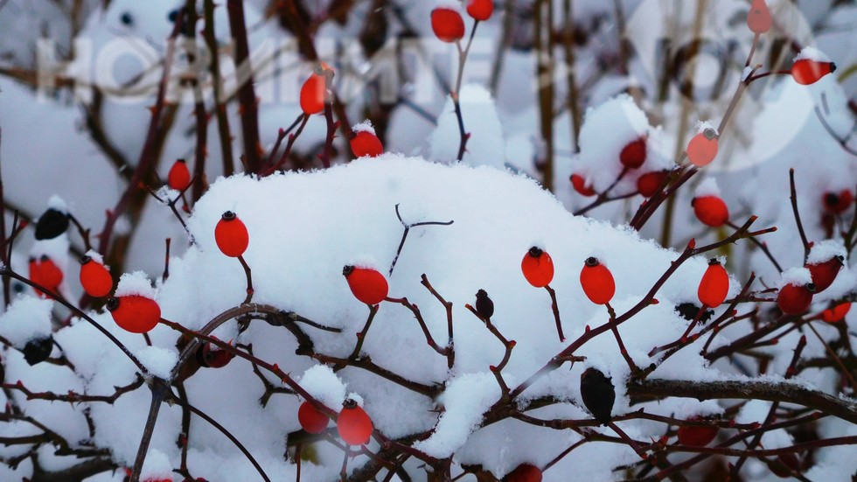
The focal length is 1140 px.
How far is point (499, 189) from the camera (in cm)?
44.4
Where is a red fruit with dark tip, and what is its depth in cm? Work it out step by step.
Position in the image: (135, 312)
Edge pixels: (107, 306), (160, 318)
Span in the image = sqrt((160 - 107)^2 + (318 - 306)^2) = 54 px
True span: about 1.8 cm
Depth = focal length * true span / span in the image = 1140 * 1.8 / 54 = 38.0 cm
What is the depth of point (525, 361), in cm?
40.3
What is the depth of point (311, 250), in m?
0.414
